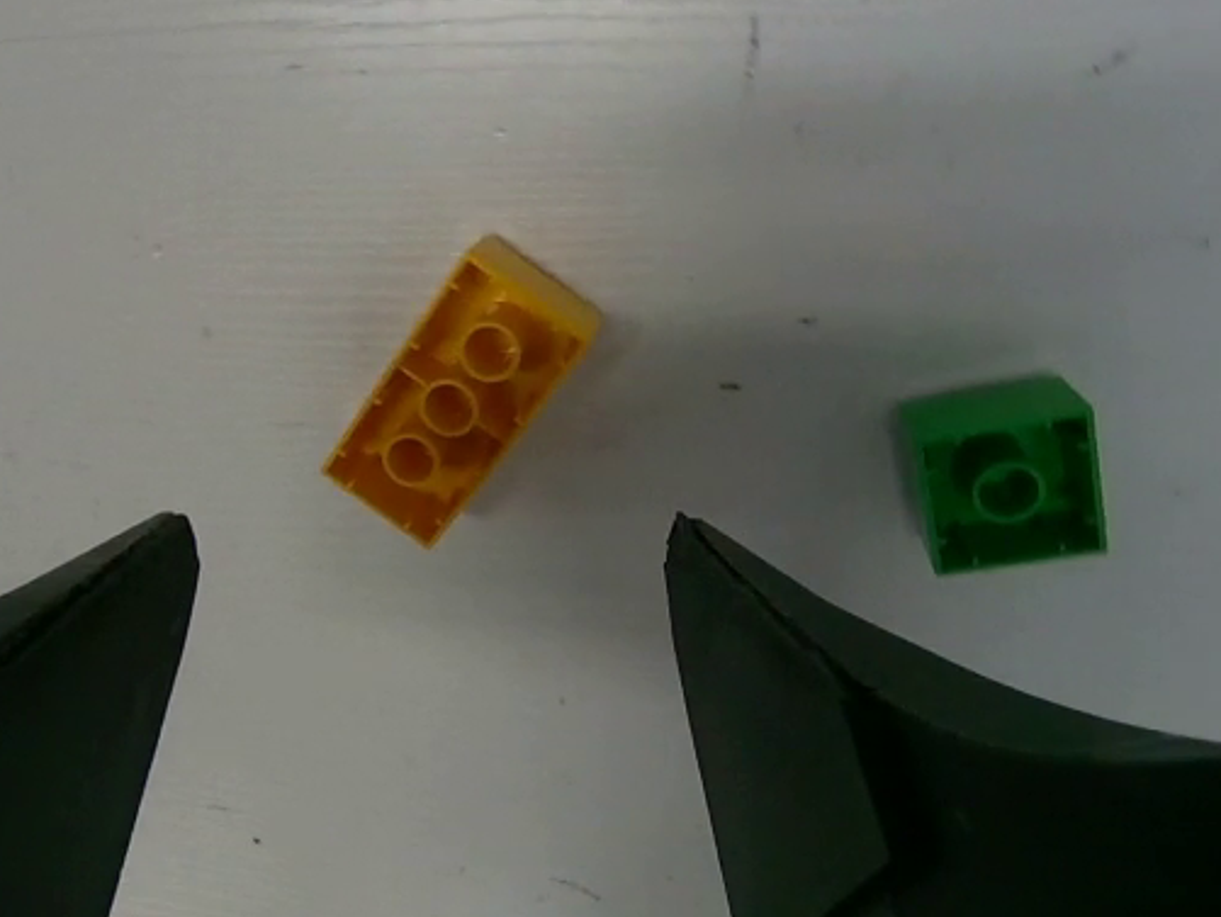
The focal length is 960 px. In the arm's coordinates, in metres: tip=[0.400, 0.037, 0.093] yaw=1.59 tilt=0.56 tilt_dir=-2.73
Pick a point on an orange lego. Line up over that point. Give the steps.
Orange lego: pixel (504, 332)
Spot straight below the gripper: (506, 412)
Error right in the picture: about -0.001 m
Error up in the picture: about 0.018 m
Picture right, in the arm's axes = (cos(yaw), sin(yaw)) = (cos(1.59), sin(1.59)) = (-0.019, 1.000)
Picture up, in the arm's axes = (-sin(yaw), cos(yaw)) = (-1.000, -0.019)
Move = error right * picture right + error up * picture up = -0.001 * (-0.019, 1.000) + 0.018 * (-1.000, -0.019) = (-0.018, -0.001) m
Goal = tip + move = (0.400, 0.037) + (-0.018, -0.001) = (0.382, 0.036) m
Distance to move = sqrt((-0.018)^2 + (-0.001)^2) = 0.018 m
Lined up to begin with (within 0.02 m)? 0.018 < 0.02, so yes
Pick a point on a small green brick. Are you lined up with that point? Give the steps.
Small green brick: pixel (1008, 473)
Spot straight below the gripper: (506, 412)
Error right in the picture: about 0.099 m
Error up in the picture: about -0.003 m
Picture right, in the arm's axes = (cos(yaw), sin(yaw)) = (cos(1.59), sin(1.59)) = (-0.019, 1.000)
Picture up, in the arm's axes = (-sin(yaw), cos(yaw)) = (-1.000, -0.019)
Move = error right * picture right + error up * picture up = 0.099 * (-0.019, 1.000) + (-0.003) * (-1.000, -0.019) = (0.001, 0.099) m
Goal = tip + move = (0.400, 0.037) + (0.001, 0.099) = (0.401, 0.136) m
Distance to move = sqrt(0.001^2 + 0.099^2) = 0.099 m
Lined up (within 0.02 m)? 0.099 >= 0.02, so no
